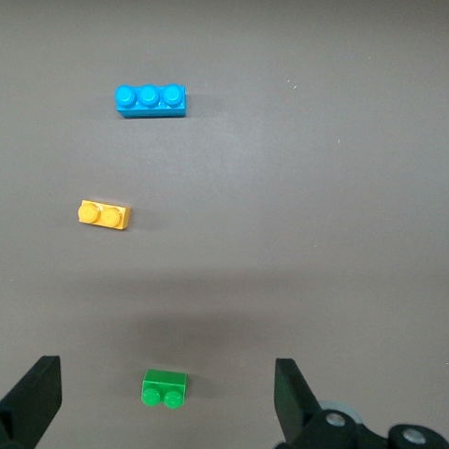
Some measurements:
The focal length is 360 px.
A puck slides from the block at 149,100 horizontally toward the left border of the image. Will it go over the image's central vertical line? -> no
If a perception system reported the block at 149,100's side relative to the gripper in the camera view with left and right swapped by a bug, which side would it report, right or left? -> right
